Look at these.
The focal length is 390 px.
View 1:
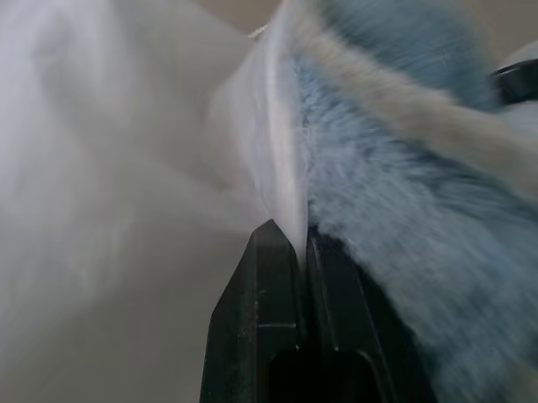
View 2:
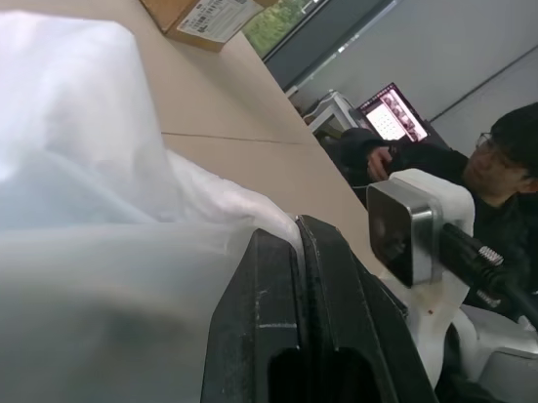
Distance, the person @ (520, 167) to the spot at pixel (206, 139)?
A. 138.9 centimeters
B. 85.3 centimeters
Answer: B. 85.3 centimeters
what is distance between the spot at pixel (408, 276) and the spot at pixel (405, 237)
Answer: 1.6 centimeters
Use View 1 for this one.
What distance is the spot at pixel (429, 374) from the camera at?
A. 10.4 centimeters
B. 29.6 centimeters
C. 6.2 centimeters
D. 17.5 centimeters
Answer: C. 6.2 centimeters
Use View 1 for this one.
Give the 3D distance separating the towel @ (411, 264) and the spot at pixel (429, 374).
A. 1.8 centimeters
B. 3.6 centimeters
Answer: A. 1.8 centimeters
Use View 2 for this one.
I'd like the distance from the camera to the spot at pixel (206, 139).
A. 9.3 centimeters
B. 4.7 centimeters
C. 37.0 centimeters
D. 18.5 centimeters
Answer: C. 37.0 centimeters
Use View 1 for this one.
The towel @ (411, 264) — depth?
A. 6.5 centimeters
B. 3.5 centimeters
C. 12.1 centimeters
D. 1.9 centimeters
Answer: A. 6.5 centimeters
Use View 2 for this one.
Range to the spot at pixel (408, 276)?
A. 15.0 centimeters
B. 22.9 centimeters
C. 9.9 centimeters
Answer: A. 15.0 centimeters
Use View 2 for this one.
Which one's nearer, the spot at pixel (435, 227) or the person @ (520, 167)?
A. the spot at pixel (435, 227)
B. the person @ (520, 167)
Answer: A. the spot at pixel (435, 227)
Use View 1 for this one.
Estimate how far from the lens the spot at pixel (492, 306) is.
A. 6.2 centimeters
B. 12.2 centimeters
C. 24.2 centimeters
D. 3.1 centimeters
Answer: A. 6.2 centimeters
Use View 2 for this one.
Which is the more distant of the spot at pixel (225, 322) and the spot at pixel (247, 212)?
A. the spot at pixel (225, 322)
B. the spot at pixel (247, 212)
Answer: B. the spot at pixel (247, 212)
